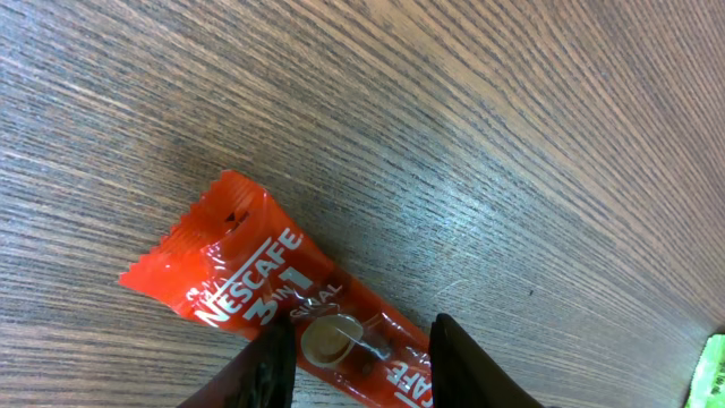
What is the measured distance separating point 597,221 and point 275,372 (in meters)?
0.140

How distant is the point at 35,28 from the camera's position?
60 millimetres

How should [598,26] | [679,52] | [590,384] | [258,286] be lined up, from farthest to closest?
1. [590,384]
2. [679,52]
3. [598,26]
4. [258,286]

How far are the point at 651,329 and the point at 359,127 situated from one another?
0.759 feet

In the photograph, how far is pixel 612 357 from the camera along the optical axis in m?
0.205

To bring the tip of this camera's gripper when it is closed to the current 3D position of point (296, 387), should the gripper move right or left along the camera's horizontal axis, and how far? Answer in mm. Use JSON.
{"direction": "left", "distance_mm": 19}

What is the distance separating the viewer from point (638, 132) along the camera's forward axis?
0.143 metres

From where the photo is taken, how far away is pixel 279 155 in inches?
3.35

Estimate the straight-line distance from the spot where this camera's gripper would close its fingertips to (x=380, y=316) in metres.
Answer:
0.011

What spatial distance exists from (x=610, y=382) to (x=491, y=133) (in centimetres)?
19.7

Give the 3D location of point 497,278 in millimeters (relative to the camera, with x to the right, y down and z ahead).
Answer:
(50, 27, 135)

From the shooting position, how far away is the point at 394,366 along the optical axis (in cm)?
11.1

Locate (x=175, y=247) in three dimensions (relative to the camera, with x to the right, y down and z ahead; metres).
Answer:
(-0.040, 0.009, 0.078)

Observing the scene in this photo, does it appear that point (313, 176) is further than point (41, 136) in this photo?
Yes

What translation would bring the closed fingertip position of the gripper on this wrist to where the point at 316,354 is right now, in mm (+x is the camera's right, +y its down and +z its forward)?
(-12, 6, 3)

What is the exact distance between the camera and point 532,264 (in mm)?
142

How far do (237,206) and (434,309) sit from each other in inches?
3.07

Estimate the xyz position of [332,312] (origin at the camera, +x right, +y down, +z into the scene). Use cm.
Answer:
(-0.8, 2.8, 9.5)

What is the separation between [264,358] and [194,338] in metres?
0.032

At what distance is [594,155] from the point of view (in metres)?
0.136

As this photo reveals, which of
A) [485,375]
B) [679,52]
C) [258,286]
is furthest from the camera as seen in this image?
[679,52]

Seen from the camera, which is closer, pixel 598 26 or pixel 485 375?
pixel 485 375

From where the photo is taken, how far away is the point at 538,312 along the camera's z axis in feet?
0.511

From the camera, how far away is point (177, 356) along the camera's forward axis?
3.59 inches

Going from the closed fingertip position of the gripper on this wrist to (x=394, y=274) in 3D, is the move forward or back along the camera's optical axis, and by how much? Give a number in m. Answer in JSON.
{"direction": "forward", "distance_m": 0.018}

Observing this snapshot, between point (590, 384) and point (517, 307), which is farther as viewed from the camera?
point (590, 384)
